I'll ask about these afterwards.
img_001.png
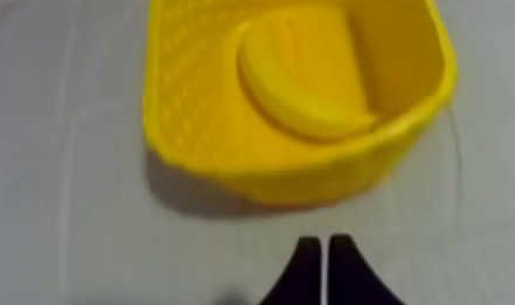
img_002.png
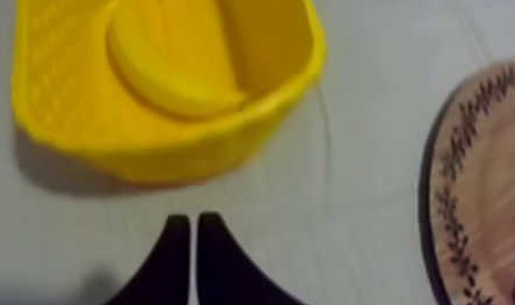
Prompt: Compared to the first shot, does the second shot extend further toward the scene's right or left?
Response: right

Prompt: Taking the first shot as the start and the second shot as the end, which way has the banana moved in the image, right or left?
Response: left

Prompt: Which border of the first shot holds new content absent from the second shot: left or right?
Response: left

